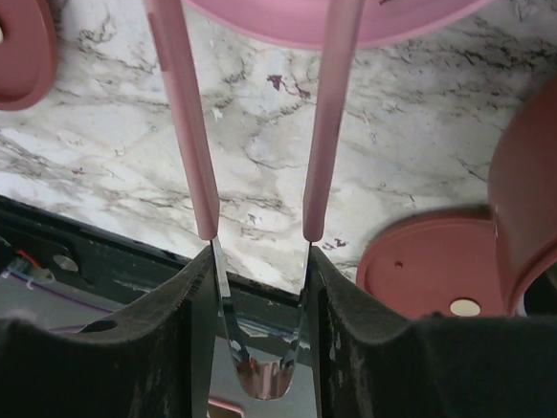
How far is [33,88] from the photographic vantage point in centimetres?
23.6

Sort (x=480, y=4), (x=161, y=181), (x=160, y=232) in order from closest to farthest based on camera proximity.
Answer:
1. (x=480, y=4)
2. (x=161, y=181)
3. (x=160, y=232)

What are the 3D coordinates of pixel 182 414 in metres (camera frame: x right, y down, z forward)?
(-0.020, 0.044, 0.079)

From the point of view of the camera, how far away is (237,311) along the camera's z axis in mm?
420

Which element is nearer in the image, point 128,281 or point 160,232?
point 160,232

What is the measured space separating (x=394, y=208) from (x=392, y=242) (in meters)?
0.026

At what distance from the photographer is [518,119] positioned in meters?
0.163

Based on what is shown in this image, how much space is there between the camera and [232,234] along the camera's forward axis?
31.7 cm

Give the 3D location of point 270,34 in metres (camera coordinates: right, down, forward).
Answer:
(-0.003, -0.075, 0.159)

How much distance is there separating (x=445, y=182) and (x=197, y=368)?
0.607ft

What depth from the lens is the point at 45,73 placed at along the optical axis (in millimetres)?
216

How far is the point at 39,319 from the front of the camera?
2.042 ft

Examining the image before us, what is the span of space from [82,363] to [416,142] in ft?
0.654

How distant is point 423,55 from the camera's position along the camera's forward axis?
0.573 ft

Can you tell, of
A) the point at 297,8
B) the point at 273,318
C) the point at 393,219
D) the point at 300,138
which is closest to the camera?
the point at 297,8

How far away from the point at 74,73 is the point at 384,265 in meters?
0.250

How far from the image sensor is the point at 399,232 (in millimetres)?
248

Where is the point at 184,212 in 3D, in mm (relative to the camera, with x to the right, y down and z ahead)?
(-78, 3, 313)

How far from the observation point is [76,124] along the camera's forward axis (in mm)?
271

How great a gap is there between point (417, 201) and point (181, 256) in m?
0.233

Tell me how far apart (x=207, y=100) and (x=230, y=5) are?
0.072 metres

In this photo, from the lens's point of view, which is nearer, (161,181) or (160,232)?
(161,181)

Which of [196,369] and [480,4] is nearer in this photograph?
[196,369]
